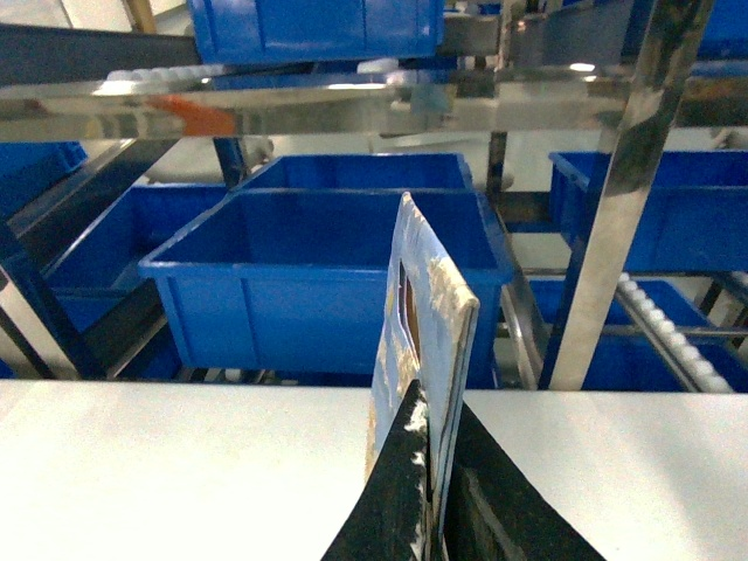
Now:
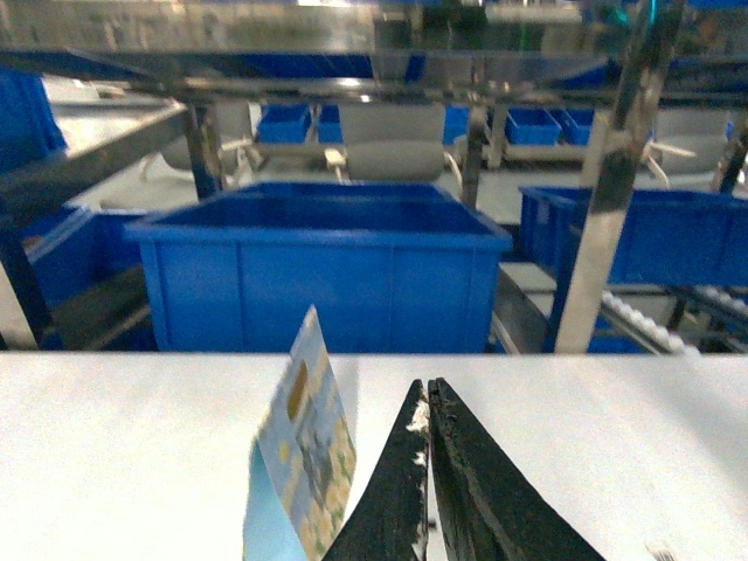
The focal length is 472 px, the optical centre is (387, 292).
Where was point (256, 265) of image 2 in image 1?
[262, 297]
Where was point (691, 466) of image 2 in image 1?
[660, 526]
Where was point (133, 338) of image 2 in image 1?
[166, 338]
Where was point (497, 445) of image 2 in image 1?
on the gripper
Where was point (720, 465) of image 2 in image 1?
[690, 526]
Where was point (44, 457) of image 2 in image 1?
[87, 494]
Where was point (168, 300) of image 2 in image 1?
[187, 326]
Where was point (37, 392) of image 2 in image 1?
[79, 424]
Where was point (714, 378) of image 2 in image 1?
[709, 421]
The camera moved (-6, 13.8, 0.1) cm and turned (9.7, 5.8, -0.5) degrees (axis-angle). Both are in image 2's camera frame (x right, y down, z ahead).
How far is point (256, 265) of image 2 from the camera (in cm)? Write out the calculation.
In image 1: (262, 297)
Lens distortion: small
Without the rotation = (262, 297) rotated by (-9.7, -5.8, 0.5) degrees = (206, 378)
Shift in y = 378 - 265 = 113 px
Pixels from centre = 378 - 292 = 86 px
Depth = (focal length * move down - pixels from centre * move ahead) / shift = (472 * 13.8 - 86 * 0.1) / 113 = (6513.6 - 8.6) / 113 = 6505 / 113 = 57.6 cm
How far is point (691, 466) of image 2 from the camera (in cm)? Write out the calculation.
In image 1: (660, 526)
Lens distortion: small
Without the rotation = (660, 526) rotated by (-9.7, -5.8, 0.5) degrees = (621, 621)
Shift in y = 621 - 466 = 155 px
Pixels from centre = 621 - 292 = 329 px
Depth = (focal length * move down - pixels from centre * move ahead) / shift = (472 * 13.8 - 329 * 0.1) / 155 = (6513.6 - 32.9) / 155 = 6480.7 / 155 = 41.8 cm
